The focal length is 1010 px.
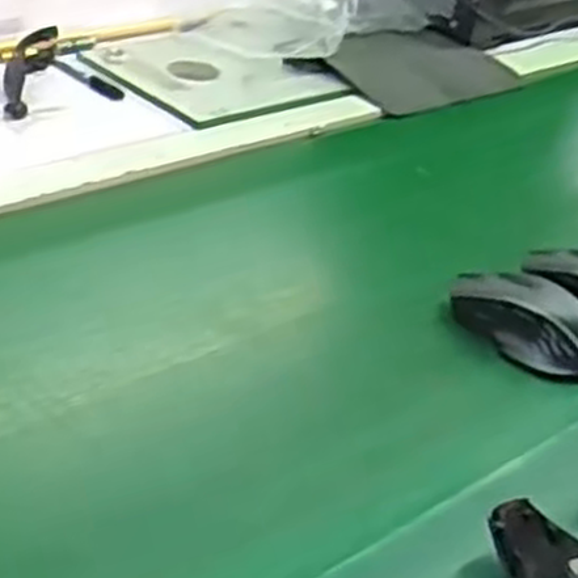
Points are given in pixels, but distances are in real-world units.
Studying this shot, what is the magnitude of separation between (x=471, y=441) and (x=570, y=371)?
12.3 centimetres

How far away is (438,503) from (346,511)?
0.179 ft

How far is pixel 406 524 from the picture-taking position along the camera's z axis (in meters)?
0.575

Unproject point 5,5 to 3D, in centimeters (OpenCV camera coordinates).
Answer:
(-29.2, -29.3, 100.9)

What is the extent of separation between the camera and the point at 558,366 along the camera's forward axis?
0.722m

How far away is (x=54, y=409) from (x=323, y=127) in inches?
20.59

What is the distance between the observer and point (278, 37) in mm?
1162

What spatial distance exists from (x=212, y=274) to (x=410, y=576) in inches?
11.06

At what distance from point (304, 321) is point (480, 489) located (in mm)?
173

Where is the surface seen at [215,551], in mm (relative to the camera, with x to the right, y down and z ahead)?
(-40, 139, 544)

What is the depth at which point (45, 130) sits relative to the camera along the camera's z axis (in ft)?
2.951

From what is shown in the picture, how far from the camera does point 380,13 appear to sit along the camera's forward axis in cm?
128.2

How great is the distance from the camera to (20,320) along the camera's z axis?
2.310 ft

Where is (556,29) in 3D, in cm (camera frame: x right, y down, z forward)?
(34.5, -34.1, 138.4)

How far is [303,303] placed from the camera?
0.741 meters

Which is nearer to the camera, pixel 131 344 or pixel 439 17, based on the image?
pixel 131 344

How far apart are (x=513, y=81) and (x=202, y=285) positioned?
0.607 metres

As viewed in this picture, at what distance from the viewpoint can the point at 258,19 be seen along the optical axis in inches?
46.40

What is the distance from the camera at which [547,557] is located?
0.550 metres
